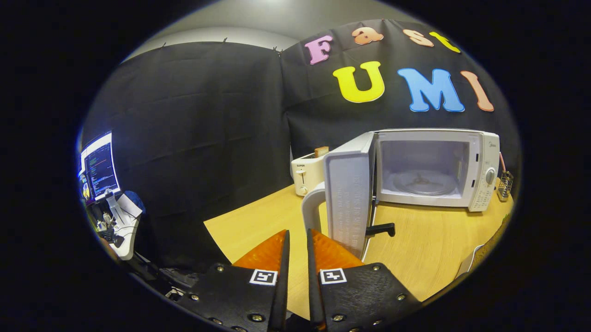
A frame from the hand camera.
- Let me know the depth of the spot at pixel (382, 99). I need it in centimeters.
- About 64.9 cm
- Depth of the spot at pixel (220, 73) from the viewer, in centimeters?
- About 70.0 cm
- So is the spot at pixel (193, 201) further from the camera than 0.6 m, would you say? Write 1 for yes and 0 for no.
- 1
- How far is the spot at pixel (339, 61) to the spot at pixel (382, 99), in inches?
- About 17.1 in
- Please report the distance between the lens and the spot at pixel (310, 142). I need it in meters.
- About 1.097 m
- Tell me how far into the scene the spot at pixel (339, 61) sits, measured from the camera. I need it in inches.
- About 28.0 in
